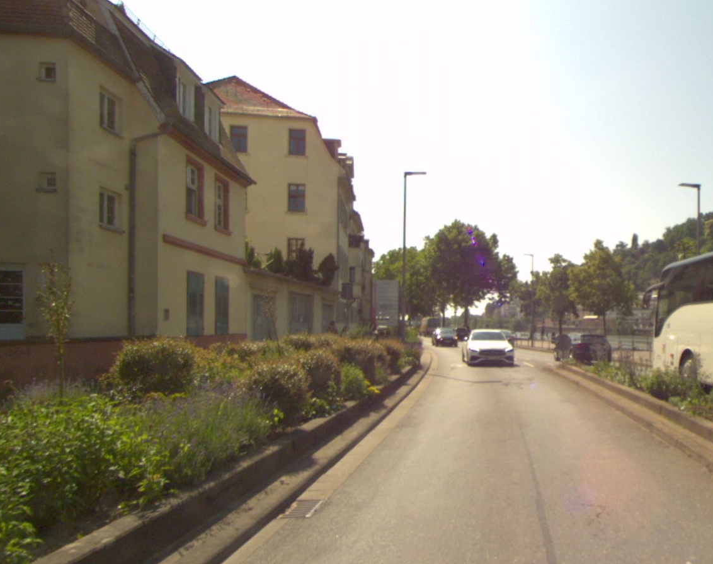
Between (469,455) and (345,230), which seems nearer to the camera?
(469,455)

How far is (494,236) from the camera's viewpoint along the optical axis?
238 feet

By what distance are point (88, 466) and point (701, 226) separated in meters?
21.1

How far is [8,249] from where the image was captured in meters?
15.8

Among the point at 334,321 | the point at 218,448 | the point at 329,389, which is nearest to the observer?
the point at 218,448

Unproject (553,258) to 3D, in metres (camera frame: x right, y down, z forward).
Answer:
(18.78, -2.36, 51.74)

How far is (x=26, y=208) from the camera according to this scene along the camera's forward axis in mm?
15783

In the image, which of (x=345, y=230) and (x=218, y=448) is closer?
(x=218, y=448)

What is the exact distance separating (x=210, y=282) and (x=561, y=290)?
37.7 meters

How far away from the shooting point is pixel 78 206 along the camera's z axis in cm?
1606

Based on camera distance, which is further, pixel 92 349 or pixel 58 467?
pixel 92 349

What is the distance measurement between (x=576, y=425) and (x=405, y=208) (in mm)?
13887

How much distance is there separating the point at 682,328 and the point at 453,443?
8321 mm

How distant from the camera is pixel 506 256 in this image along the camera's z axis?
237ft

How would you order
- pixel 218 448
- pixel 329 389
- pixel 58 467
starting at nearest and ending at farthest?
1. pixel 58 467
2. pixel 218 448
3. pixel 329 389

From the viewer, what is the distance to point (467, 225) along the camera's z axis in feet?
242

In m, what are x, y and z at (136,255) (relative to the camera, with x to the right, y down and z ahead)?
(-5.53, -0.62, 17.97)

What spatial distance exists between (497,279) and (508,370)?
52.3 meters

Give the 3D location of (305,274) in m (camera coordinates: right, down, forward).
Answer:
(-2.22, -0.32, 33.55)

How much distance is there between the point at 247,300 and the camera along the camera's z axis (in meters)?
24.9

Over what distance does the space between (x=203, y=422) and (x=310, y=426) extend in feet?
8.15

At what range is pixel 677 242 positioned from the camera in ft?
88.3

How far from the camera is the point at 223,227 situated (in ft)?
76.1
